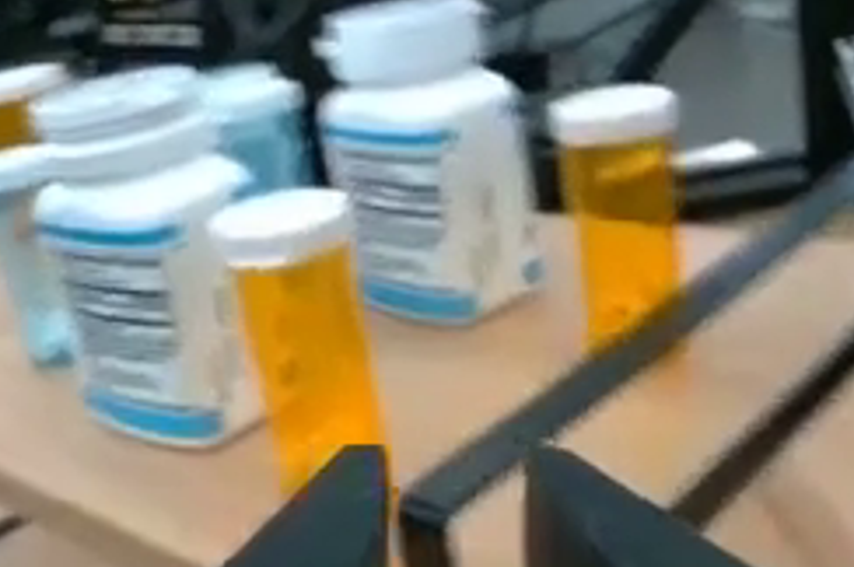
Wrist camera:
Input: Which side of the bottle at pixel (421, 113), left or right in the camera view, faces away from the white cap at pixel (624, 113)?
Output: left
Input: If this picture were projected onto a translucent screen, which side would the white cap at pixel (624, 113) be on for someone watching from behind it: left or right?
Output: left
